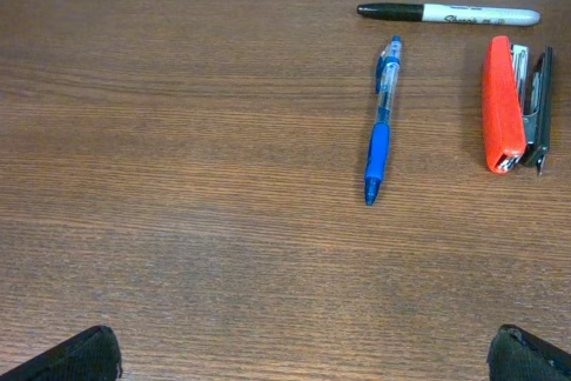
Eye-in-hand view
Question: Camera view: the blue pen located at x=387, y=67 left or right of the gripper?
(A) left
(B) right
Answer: B

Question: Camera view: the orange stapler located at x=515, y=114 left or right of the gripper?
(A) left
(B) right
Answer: B

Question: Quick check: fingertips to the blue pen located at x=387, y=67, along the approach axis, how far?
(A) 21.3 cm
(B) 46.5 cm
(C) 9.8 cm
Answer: A

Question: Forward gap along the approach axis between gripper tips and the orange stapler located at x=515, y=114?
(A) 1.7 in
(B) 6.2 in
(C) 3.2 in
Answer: B

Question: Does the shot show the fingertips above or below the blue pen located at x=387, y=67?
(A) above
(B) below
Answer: B

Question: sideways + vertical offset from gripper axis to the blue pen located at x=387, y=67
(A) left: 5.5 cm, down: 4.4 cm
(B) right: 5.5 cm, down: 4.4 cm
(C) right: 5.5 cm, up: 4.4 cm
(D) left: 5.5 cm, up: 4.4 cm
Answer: C

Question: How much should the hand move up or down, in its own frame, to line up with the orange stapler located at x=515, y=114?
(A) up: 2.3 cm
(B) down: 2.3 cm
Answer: A

